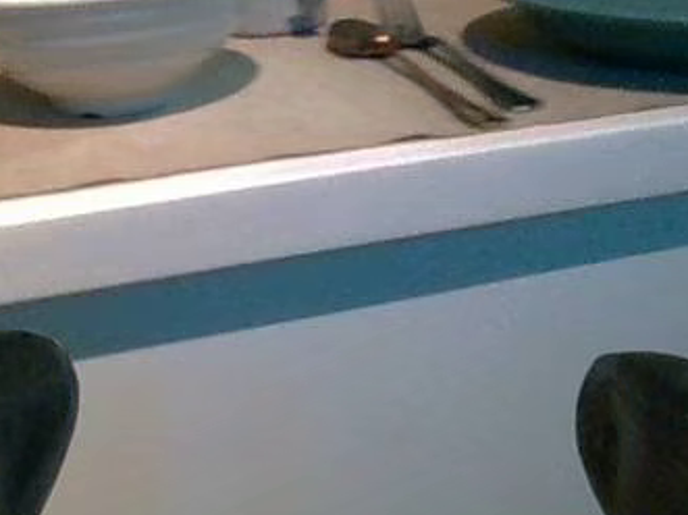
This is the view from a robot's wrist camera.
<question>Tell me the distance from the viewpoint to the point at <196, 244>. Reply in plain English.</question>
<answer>Maybe 317 millimetres.</answer>
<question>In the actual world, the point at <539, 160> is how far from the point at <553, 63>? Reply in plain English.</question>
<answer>Straight line: 125 millimetres.</answer>
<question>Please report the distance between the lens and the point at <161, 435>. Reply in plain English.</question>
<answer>Close to 377 millimetres.</answer>
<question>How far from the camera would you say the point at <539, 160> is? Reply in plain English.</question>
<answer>The point at <539, 160> sits about 358 millimetres away.</answer>
